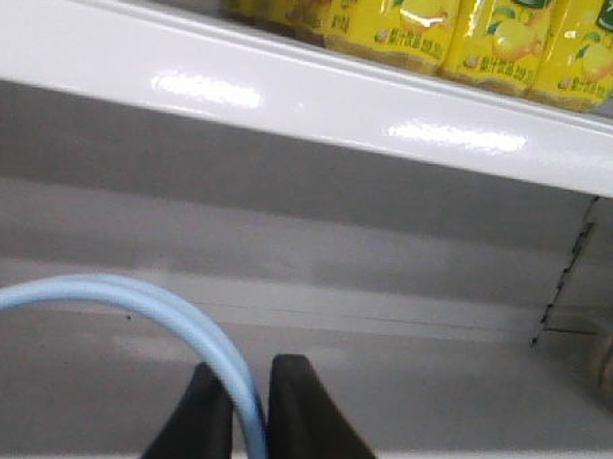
[request] What's the range from the camera to the point at (224, 435)? Tell me briefly.
[reply] Depth: 88 mm.
[request] Work out how far the point at (372, 370) is from the camera's viewpoint. Tell me briefly.
[reply] Roughly 701 mm.
[request] Under 300 mm from the camera, the point at (177, 155)? Yes or no?
[reply] no
[request] What distance is the point at (186, 105) from the camera at? Answer in a sentence.
[reply] I'd say 246 mm.
